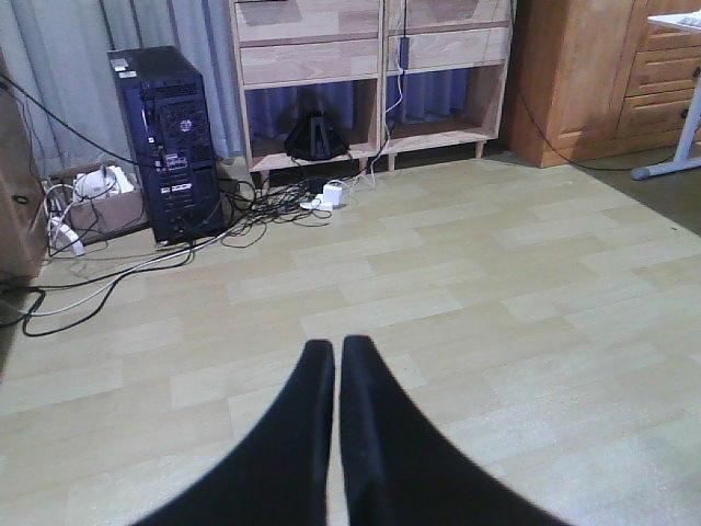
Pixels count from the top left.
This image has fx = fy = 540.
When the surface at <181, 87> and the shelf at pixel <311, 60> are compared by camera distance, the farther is the shelf at pixel <311, 60>.
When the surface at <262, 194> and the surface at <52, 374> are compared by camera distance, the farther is the surface at <262, 194>.
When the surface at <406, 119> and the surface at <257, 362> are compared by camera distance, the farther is the surface at <406, 119>.
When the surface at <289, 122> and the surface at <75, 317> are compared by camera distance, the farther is the surface at <289, 122>.
